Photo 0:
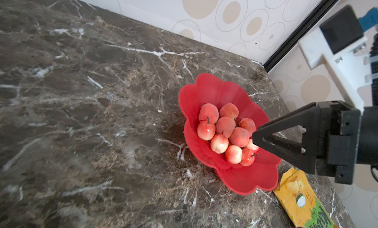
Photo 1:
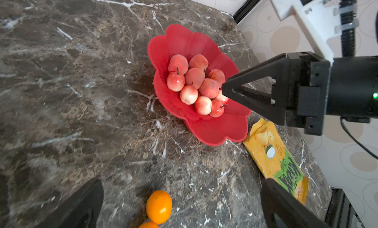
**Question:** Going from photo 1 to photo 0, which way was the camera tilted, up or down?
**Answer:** up

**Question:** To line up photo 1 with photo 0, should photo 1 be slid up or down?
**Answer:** down

